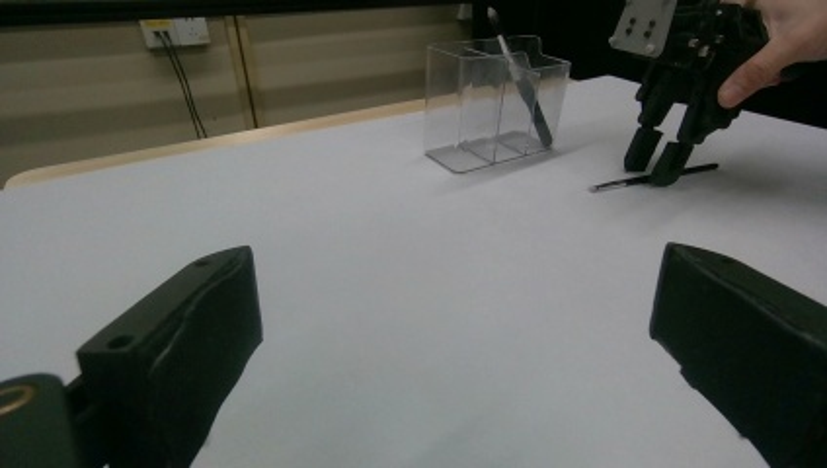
**Question:** From this photo, how wide is the holder at (494, 92)? Roughly is fine. Tell me briefly.
**Answer:** 13 centimeters

**Question:** How far away from the viewer does the holder at (494, 92) sit? Roughly is fine. Tell me briefly.
**Answer:** Close to 36 centimeters.

